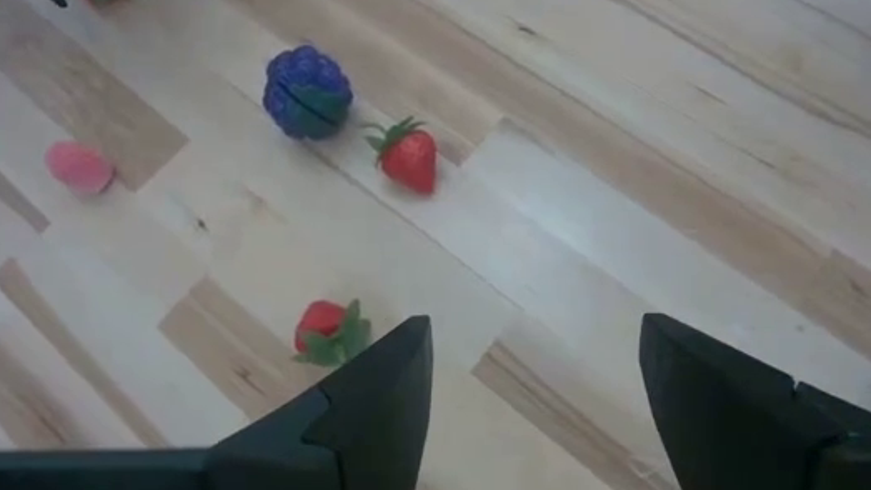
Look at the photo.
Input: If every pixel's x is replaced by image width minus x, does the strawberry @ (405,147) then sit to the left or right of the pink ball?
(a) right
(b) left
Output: b
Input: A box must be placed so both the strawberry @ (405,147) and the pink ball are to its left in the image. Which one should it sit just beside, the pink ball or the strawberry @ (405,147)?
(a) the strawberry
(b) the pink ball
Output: a
